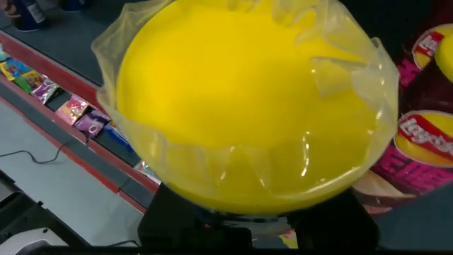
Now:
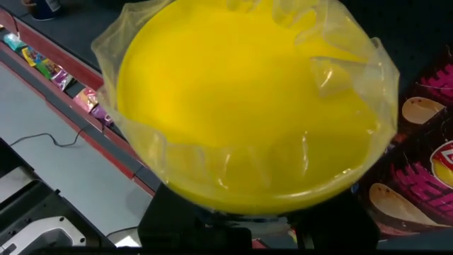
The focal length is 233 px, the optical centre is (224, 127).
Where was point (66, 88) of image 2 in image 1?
[48, 102]
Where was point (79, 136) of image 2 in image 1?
[60, 151]
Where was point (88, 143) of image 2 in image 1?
[70, 158]
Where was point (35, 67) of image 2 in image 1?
[13, 82]
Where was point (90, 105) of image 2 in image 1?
[74, 117]
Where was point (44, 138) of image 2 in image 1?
[22, 155]
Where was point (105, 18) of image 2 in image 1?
[91, 29]
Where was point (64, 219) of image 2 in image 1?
[48, 230]
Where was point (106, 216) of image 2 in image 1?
[90, 234]
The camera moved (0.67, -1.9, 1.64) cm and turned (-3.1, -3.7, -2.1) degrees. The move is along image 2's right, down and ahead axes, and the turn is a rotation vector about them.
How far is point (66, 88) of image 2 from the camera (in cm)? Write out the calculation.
In image 1: (48, 102)
Lens distortion: small
With the camera's turn undone = (48, 102) rotated by (3.1, 3.7, 2.1) degrees = (71, 85)
Shift in x = 71 − 66 = 5 px, too small to triangulate
Depth by eye ≈ 94.5 cm
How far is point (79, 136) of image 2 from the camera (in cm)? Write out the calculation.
In image 1: (60, 151)
Lens distortion: small
With the camera's turn undone = (60, 151) rotated by (3.1, 3.7, 2.1) degrees = (82, 132)
Shift in y = 132 − 136 = -4 px, too small to triangulate
Depth by eye ≈ 140.1 cm
